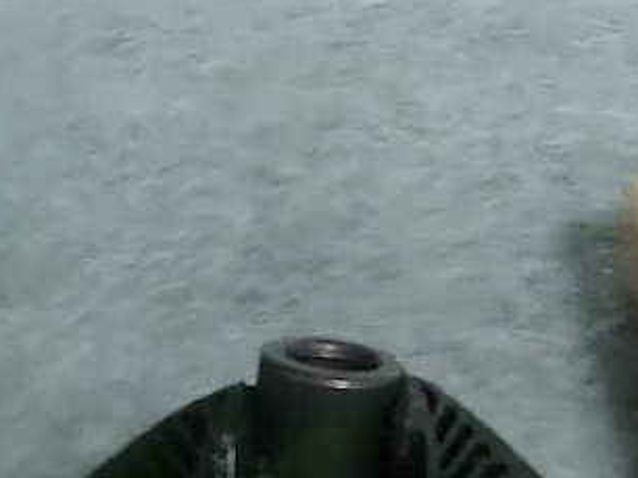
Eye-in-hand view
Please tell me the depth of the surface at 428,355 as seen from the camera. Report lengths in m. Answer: It's 0.259 meters away.
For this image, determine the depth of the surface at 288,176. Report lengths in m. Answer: Maybe 0.335 meters.
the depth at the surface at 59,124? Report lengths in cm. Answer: The depth is 38.6 centimeters.
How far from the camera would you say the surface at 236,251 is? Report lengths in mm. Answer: Estimated at 307 millimeters.
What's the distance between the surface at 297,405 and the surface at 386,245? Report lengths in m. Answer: Close to 0.181 meters.
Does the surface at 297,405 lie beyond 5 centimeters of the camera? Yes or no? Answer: yes
